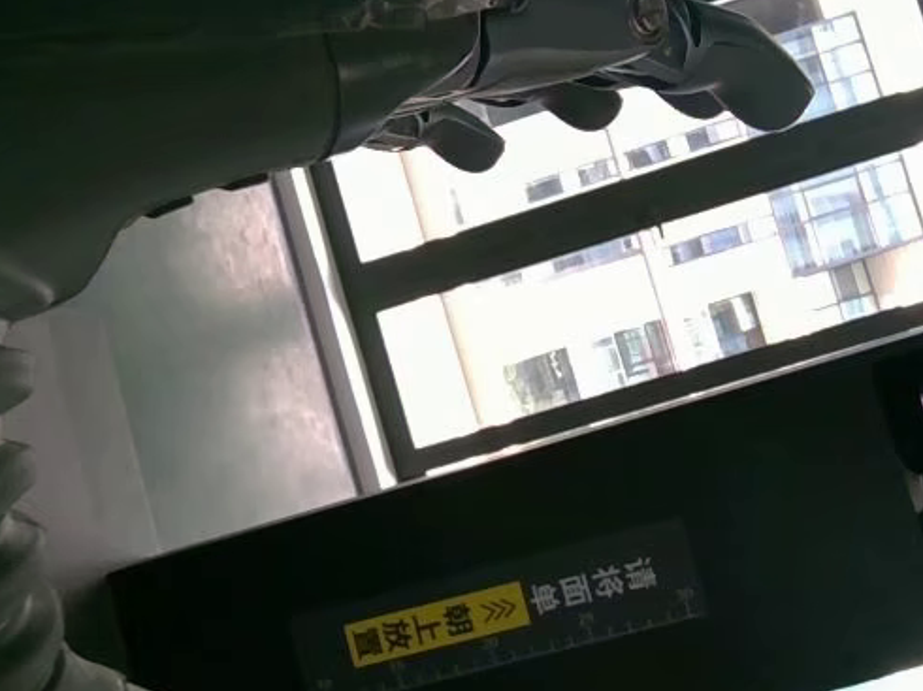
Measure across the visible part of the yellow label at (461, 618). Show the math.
Actual size ≈ 8.2 cm
Edges: (350, 647), (525, 602)
Size in pixels = √((525 − 350)² + (647 − 602)²) = 181 px
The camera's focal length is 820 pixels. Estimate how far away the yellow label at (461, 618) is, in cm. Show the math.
Depth = focal length × actual size ÷ size in pixels = 820 × 8.2 ÷ 181 = 37.1 cm
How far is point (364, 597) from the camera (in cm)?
36.1
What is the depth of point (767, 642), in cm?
33.8
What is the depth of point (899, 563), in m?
0.33
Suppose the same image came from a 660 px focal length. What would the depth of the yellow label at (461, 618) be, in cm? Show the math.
Depth = focal length × actual size ÷ size in pixels = 660 × 8.2 ÷ 181 = 29.9 cm
